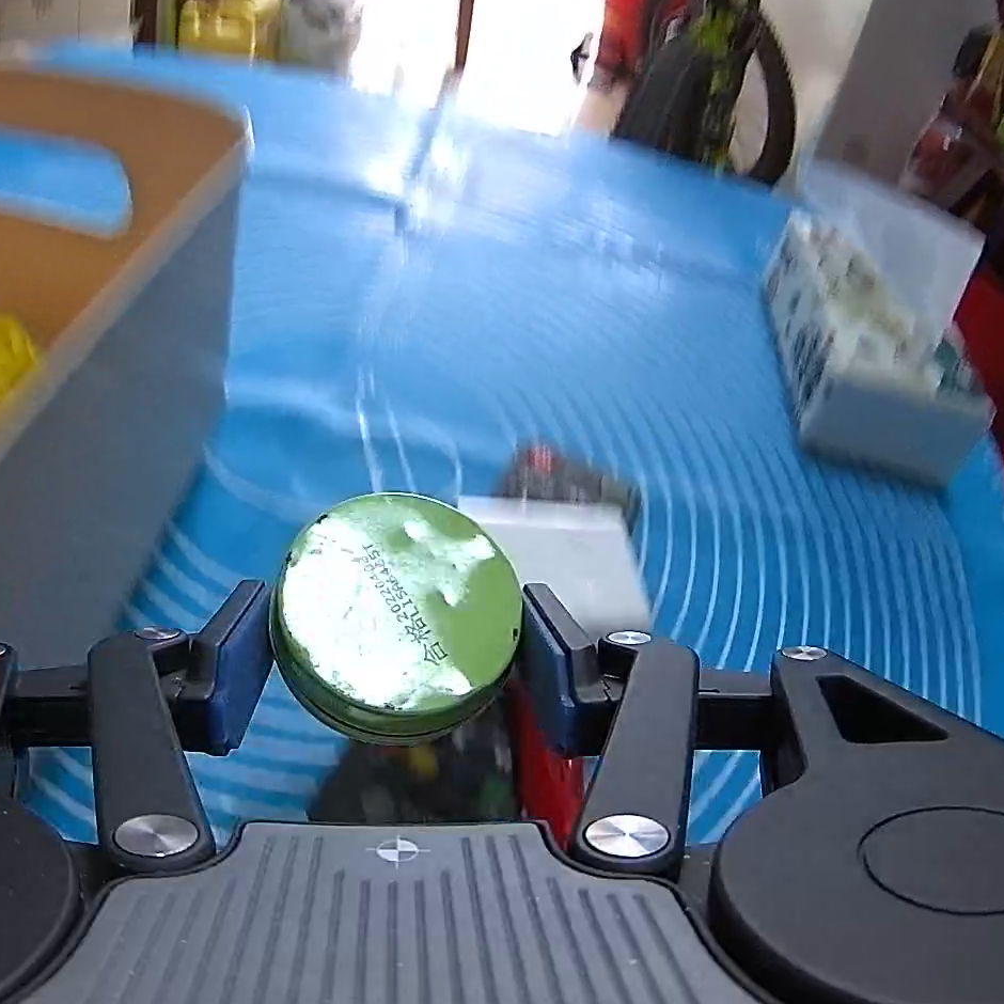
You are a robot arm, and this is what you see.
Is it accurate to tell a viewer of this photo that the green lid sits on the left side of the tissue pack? yes
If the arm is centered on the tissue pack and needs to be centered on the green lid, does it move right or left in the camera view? left
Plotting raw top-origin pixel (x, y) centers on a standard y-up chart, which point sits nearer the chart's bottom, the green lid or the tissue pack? the tissue pack
